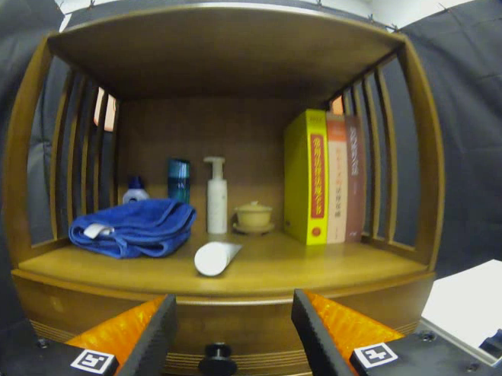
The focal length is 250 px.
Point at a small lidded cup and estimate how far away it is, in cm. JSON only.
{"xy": [253, 215], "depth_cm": 56.3}
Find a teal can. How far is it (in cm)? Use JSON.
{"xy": [178, 180], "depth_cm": 60.1}
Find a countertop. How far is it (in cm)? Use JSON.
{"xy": [317, 270], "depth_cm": 30.6}
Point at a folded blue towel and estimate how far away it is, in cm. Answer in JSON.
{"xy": [135, 227], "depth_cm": 37.0}
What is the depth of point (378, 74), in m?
0.37
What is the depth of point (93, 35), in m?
0.27
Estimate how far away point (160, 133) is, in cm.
64.5
